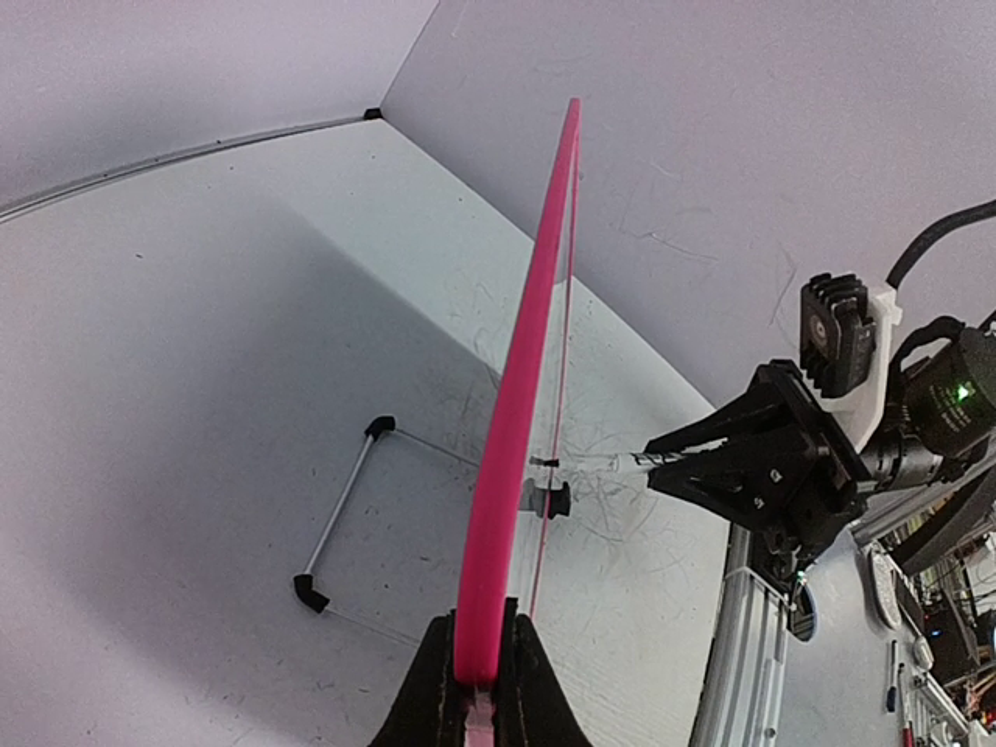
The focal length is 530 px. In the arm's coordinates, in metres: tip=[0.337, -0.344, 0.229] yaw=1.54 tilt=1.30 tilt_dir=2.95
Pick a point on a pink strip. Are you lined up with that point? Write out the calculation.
Pink strip: pixel (506, 450)
Spot straight below the gripper: (278, 721)
Gap right in the image ≈ -0.019 m, after correcting for the viewing angle (in raw pixels, the point is right of the landing spot)
Gap up in the image ≈ 0.013 m
Image right, in the arm's axes = (cos(yaw), sin(yaw)) = (cos(1.54), sin(1.54)) = (0.031, 1.000)
Image up, in the arm's axes = (-sin(yaw), cos(yaw)) = (-1.000, 0.031)
Move = gap right × image right + gap up × image up = -0.019 × (0.031, 1.000) + 0.013 × (-1.000, 0.031) = (-0.014, -0.019) m
New position = tip + move = (0.337, -0.344) + (-0.014, -0.019) = (0.323, -0.363) m
Length of the move = √((-0.014)² + (-0.019)²) = 0.024 m
Lined up (within 0.02 m)? 0.024 ≥ 0.02, so no
